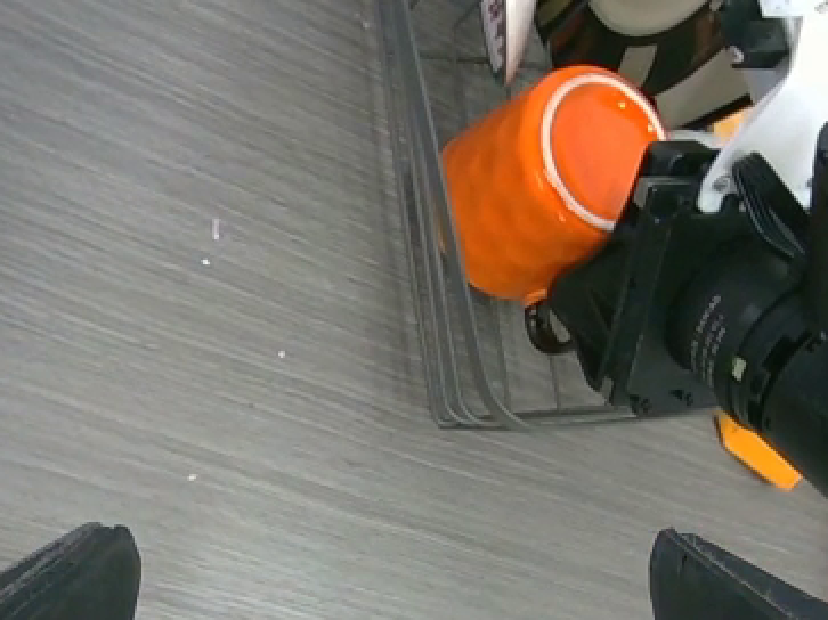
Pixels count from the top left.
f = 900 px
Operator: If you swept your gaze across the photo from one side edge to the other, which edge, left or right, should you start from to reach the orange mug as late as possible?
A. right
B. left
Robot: B. left
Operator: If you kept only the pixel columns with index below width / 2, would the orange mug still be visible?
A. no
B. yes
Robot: A. no
